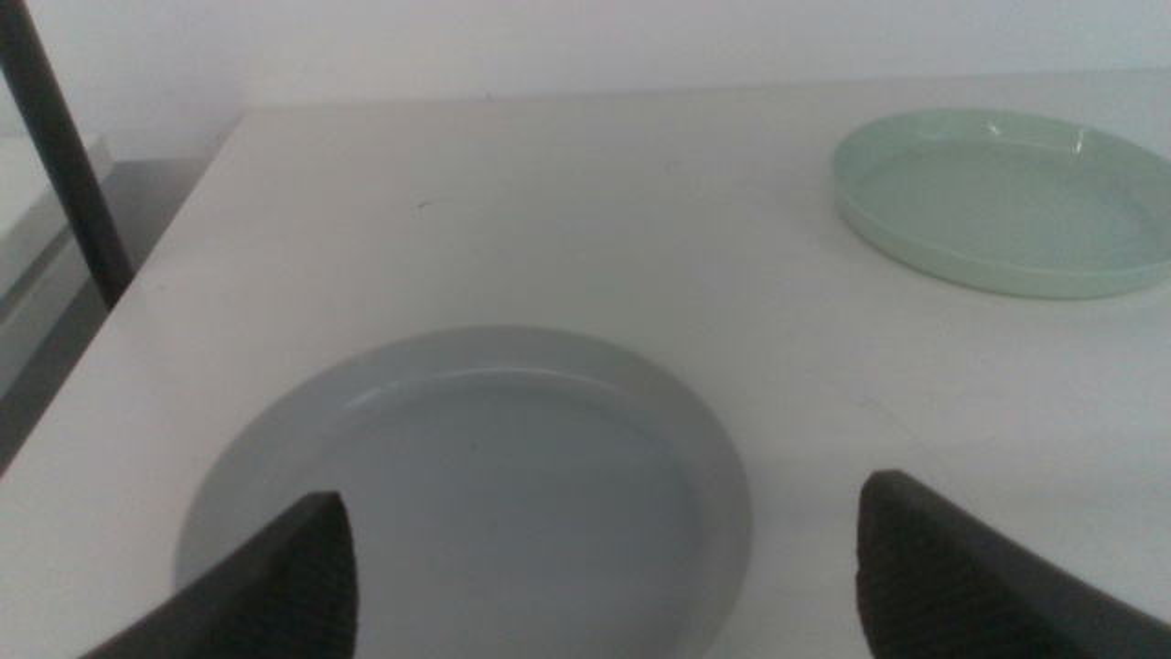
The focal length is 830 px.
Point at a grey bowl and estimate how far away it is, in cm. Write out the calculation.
Pixel: (478, 486)
Opposite edges: (198, 492), (747, 492)
Size in pixels = 747 - 198 = 549 px
Actual size ≈ 19.5 cm
Distance = focal length × actual size / size in pixels = 830 × 19.5 / 549 = 29.5 cm
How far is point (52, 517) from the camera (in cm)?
29.5
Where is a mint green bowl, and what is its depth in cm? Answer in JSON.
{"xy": [1007, 198], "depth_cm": 47.6}
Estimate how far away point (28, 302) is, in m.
0.468
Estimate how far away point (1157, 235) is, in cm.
42.9
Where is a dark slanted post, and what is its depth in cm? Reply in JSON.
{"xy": [66, 156], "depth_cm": 39.6}
